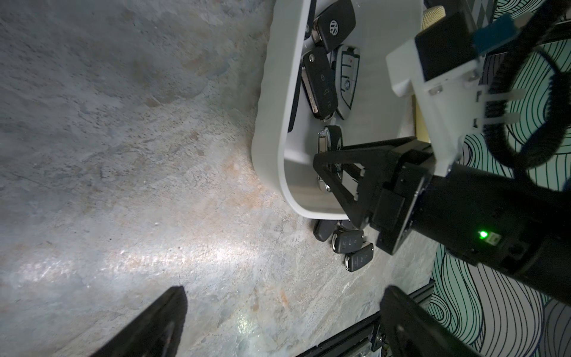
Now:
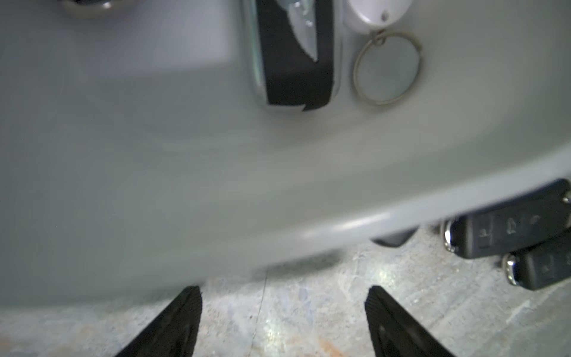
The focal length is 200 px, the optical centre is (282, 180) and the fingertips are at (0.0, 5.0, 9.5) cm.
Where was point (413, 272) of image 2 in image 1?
[319, 259]
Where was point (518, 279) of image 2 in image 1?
[348, 267]
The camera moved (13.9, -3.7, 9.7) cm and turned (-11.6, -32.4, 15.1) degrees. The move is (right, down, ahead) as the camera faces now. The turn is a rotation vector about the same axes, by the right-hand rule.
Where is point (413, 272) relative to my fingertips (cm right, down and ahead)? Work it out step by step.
Same point in image 1: (319, 259)
Lens distortion: small
Corrected for the turn = (319, 259) rotated by (11.6, 32.4, -15.1) degrees = (482, 200)
Parallax in y = 200 − 272 = -72 px
Pixels from centre = 200 − 180 = 20 px
Depth = (focal length × move down − pixels from centre × move ahead) ÷ parallax = (200 × (-3.7) − 20 × 9.7) ÷ (-72) = (-740 − 194) ÷ (-72) = -934 ÷ (-72) = 13.0 cm
Right of the camera ≈ 8.6 cm
Down from the camera ≈ 5.5 cm
Offset = (right, down, depth) − fingertips = (8.6, 5.5, 13.0) − (0.0, 5.0, 9.5) = (8.6, 0.5, 3.5) cm
Is that point where the fingertips would close? no
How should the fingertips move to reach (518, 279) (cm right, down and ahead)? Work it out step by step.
Same point in image 1: (348, 267)
Lens distortion: small, but non-square pixels can throw off triangulation
Estimated depth ≈ 12.2 cm
Right of the camera ≈ 14.5 cm
Down from the camera ≈ 5.6 cm
Offset = (right, down, depth) − fingertips = (14.5, 5.6, 12.2) − (0.0, 5.0, 9.5) = (14.5, 0.6, 2.7) cm
Is that point where the fingertips would close? no
